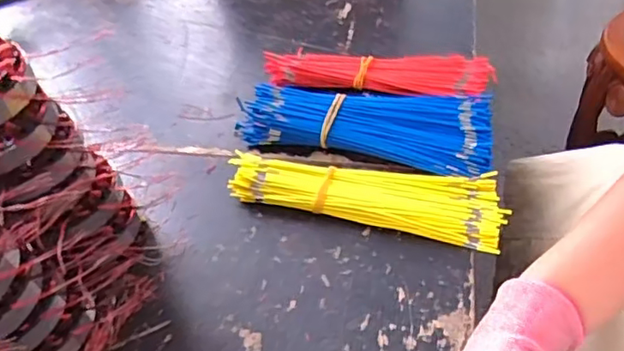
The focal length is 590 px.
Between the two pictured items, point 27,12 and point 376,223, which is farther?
point 27,12

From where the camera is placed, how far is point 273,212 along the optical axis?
1.759ft

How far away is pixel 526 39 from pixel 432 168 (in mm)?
1284

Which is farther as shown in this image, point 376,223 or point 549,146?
point 549,146

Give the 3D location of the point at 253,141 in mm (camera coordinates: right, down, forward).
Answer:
(-57, -34, 593)

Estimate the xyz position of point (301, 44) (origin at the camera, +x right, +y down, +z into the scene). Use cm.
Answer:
(-1.1, -16.0, 73.1)

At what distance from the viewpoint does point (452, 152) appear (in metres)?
0.54

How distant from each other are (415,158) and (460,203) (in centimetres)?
7.0

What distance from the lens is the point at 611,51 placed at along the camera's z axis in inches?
37.62

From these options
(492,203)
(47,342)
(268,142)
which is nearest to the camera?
(47,342)

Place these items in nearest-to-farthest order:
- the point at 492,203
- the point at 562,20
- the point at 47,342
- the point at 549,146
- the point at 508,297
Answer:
the point at 508,297
the point at 47,342
the point at 492,203
the point at 549,146
the point at 562,20

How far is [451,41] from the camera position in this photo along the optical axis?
71.2cm

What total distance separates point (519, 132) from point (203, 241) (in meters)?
1.07

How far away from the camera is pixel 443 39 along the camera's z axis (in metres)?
0.72

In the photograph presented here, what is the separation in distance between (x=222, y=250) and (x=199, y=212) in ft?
0.17

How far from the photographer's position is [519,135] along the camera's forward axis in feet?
4.54

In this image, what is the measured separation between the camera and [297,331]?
0.45 m

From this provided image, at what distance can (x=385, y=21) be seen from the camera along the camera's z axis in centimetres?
74.6

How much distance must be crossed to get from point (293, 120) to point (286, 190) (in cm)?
8.6

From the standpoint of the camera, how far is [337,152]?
0.57m

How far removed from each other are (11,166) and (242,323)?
192 mm

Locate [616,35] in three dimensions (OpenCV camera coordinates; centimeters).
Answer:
(51.9, -23.9, 96.8)
